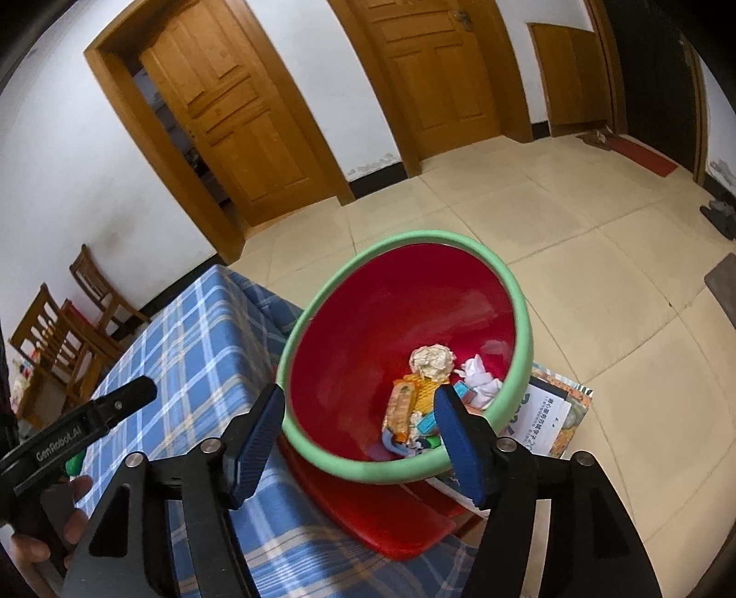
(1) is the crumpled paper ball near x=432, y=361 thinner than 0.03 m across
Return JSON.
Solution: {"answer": false}
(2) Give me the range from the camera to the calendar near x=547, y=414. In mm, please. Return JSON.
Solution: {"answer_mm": 334}
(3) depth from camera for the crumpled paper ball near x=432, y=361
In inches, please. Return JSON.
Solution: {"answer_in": 16.4}
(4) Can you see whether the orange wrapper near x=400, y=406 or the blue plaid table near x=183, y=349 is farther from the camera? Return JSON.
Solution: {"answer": "orange wrapper"}
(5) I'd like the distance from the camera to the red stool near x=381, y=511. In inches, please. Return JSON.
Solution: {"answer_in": 8.7}
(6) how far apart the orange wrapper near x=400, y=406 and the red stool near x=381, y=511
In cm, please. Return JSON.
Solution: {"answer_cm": 19.6}
